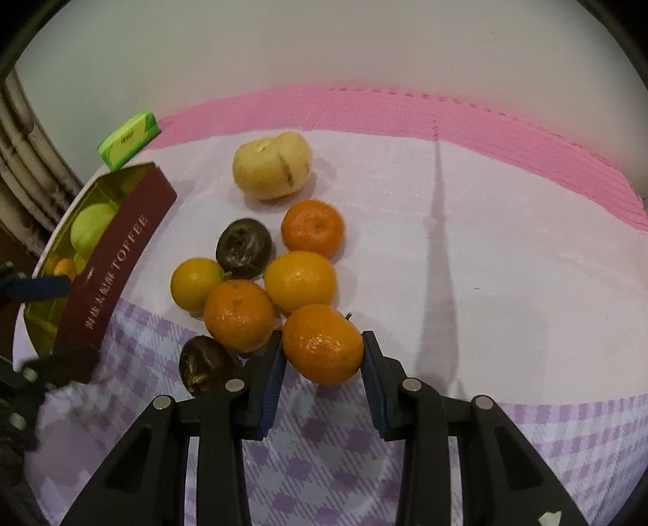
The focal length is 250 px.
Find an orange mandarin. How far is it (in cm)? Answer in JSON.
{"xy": [322, 344], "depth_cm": 8.8}
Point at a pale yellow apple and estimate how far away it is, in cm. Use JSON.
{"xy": [272, 166], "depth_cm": 16.7}
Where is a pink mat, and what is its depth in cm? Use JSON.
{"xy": [405, 109], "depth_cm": 26.9}
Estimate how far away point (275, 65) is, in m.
0.30
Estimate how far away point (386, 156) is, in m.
0.22
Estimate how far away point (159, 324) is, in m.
0.16
